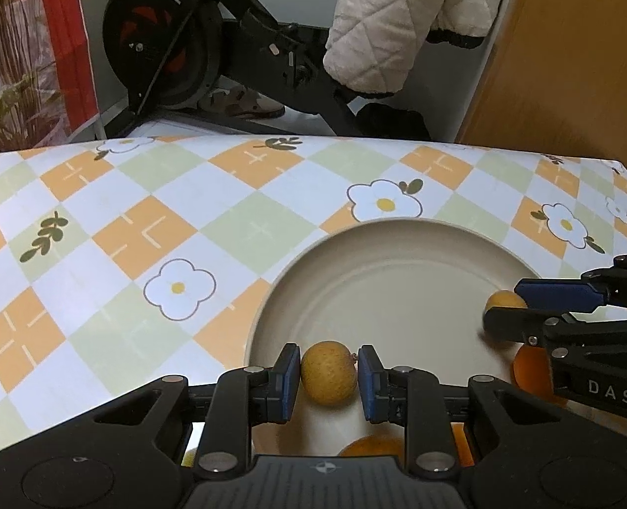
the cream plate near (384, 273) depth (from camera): 8.6 in.
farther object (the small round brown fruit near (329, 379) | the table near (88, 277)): The table.
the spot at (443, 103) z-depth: 38.6 in.
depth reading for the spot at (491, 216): 11.0 in.
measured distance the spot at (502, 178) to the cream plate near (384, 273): 7.5 in.
